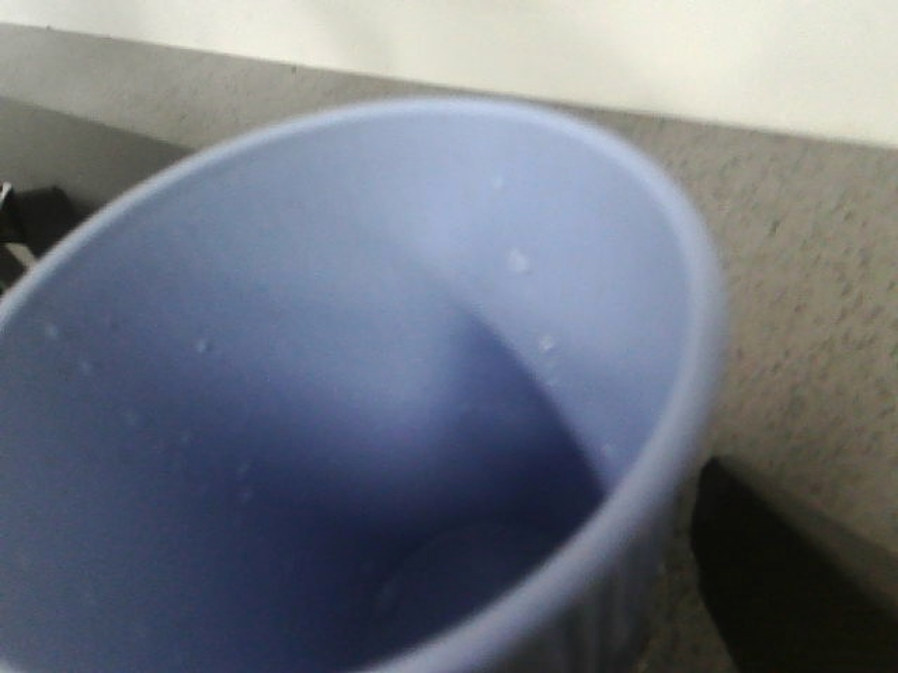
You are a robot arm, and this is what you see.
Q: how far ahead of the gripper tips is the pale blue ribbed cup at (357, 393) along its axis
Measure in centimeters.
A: approximately 1.2 cm
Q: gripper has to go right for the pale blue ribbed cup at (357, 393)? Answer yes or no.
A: no
